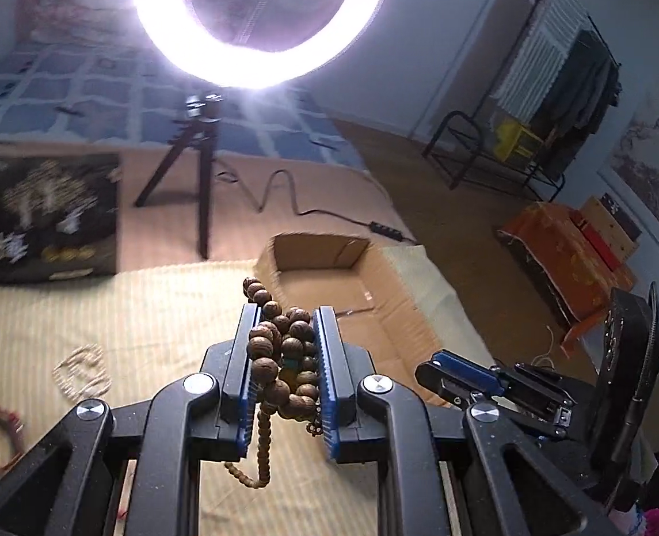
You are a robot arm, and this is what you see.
Please identify which of point (402, 266) and point (571, 368) is nearest the camera.
Point (402, 266)
If I'm looking through this camera, how far away is point (323, 291) in centimetres? Round it. Don't use digits.
Forty-seven centimetres
Tell which is farther away: point (466, 102) or point (191, 29).
Point (466, 102)
